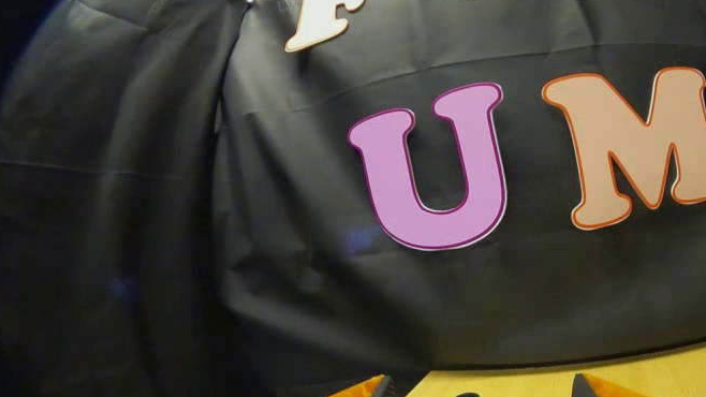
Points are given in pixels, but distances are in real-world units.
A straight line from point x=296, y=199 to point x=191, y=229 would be 31.2 centimeters long.
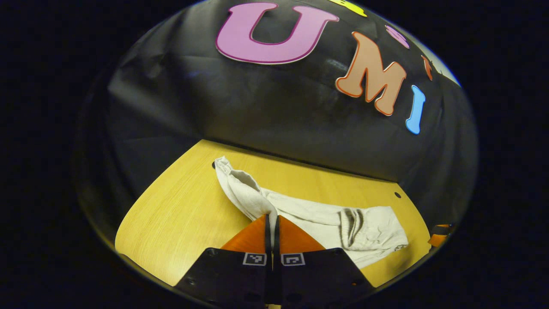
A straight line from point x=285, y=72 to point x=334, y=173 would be 43.8 centimeters long.
